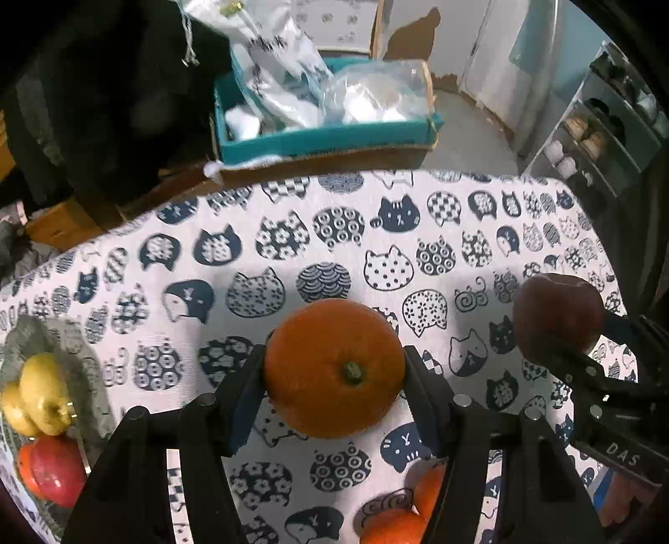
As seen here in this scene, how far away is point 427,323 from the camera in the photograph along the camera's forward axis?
0.191 m

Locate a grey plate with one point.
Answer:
(80, 368)

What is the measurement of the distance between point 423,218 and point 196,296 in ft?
0.650

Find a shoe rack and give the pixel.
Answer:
(594,138)

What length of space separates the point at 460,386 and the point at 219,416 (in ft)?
0.585

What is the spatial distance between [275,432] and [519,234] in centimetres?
30.6

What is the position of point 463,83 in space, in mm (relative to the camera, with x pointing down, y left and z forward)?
(-1324, -874, 1159)

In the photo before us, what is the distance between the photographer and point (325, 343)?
0.090 metres

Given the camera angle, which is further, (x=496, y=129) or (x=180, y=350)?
(x=496, y=129)

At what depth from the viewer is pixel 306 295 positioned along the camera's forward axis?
0.185 m

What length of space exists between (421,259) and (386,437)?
0.473ft

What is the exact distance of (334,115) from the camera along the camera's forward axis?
330 mm

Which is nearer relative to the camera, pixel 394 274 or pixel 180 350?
pixel 180 350

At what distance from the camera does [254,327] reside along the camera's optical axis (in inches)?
6.62

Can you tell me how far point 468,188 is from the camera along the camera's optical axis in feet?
0.751

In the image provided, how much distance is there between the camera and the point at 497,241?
22.6 centimetres

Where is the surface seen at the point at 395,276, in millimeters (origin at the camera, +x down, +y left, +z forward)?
(-5, -50, 200)

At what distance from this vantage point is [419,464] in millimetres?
145

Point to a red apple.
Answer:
[57, 469]

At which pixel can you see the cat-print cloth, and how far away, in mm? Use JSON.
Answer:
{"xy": [335, 234], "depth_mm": 198}

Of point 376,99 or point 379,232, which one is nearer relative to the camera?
point 379,232
